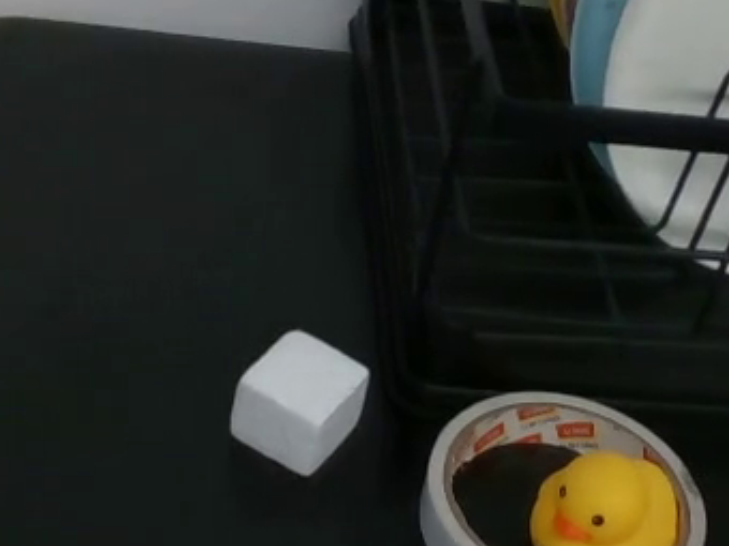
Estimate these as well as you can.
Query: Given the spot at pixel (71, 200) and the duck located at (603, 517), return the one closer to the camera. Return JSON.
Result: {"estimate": "duck located at (603, 517)"}
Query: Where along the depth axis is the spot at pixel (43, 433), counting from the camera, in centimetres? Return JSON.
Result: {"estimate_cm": 45}
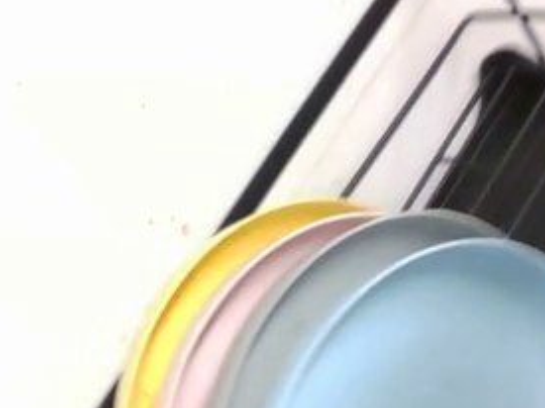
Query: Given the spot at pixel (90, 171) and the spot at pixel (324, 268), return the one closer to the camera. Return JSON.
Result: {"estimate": "spot at pixel (324, 268)"}
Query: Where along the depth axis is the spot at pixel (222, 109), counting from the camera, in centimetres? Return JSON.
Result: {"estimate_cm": 56}
